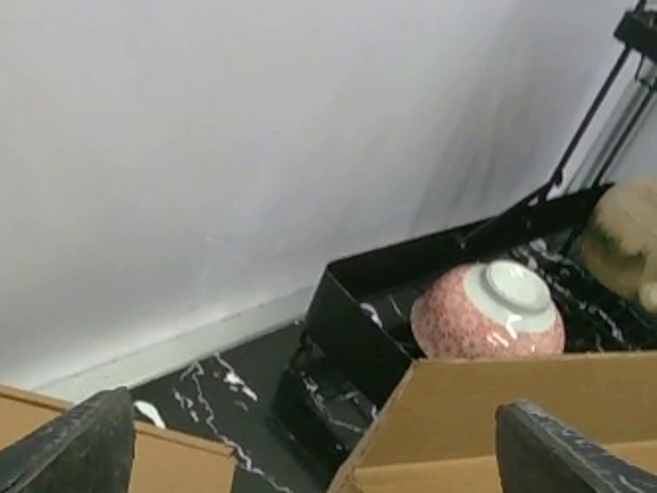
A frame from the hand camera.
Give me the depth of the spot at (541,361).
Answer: Looks like 22.8 cm.
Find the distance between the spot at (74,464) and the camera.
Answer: Roughly 11.5 cm from the viewpoint.
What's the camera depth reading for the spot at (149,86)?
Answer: The depth is 38.0 cm.
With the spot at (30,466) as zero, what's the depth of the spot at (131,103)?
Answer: About 27.5 cm further away.
